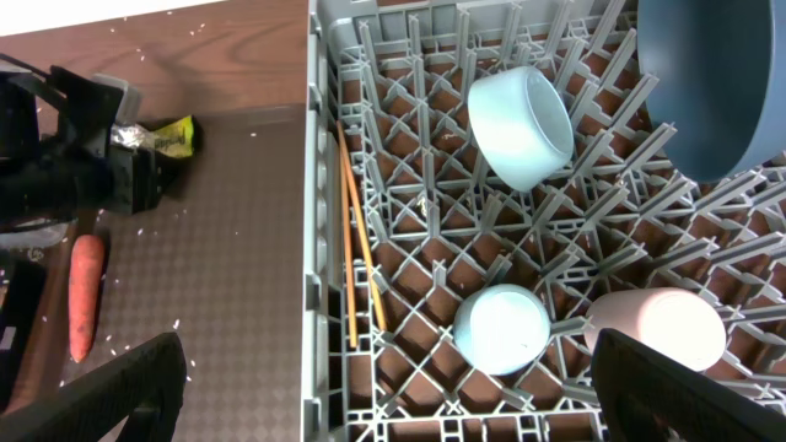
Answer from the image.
After going 10 cm forward, am I still short of the light-blue cup at pixel (520, 120)? Reply YES or NO. YES
To aim straight at the light-blue cup at pixel (520, 120), how far up or down in the gripper frame should the gripper travel in cm? Offset is 0.8 cm up.
So is the light-blue cup at pixel (520, 120) left of the fingers, or right of them? Pretty sure it's right.
